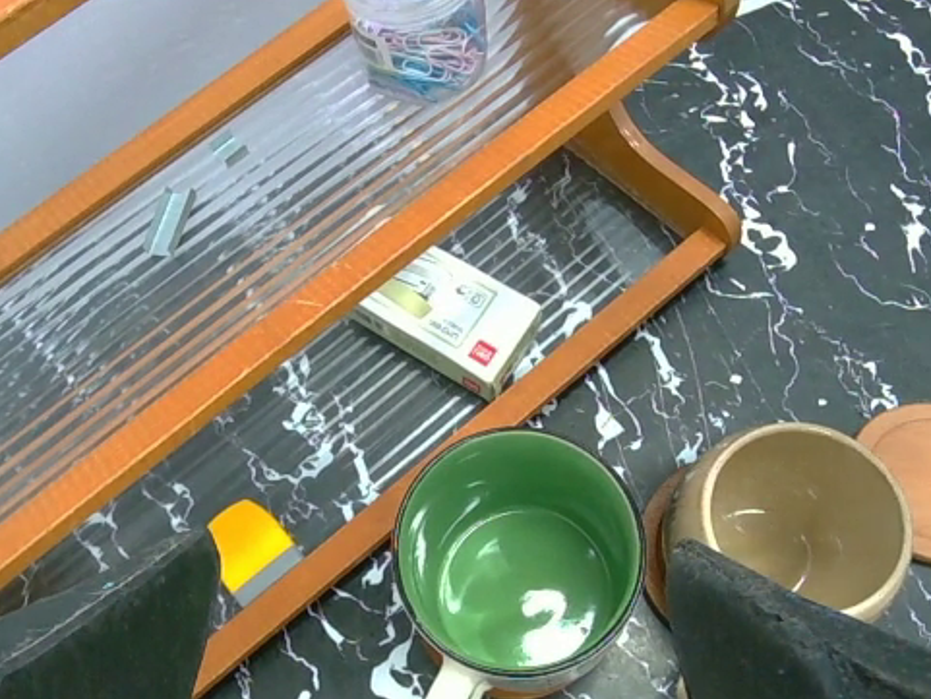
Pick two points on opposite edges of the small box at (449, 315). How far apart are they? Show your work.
Actual size ≈ 6.1 cm
Opposite edges: (422, 361), (477, 270)
Apparent size = √((477 - 422)² + (361 - 270)²) = 106 px
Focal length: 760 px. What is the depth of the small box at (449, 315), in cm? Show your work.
Depth = focal length × actual size / apparent size = 760 × 6.1 / 106 = 43.7 cm
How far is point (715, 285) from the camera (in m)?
0.465
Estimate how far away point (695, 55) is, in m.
0.531
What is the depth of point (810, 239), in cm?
46.8
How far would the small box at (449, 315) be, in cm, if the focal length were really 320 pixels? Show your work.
Depth = focal length × actual size / apparent size = 320 × 6.1 / 106 = 18.4 cm
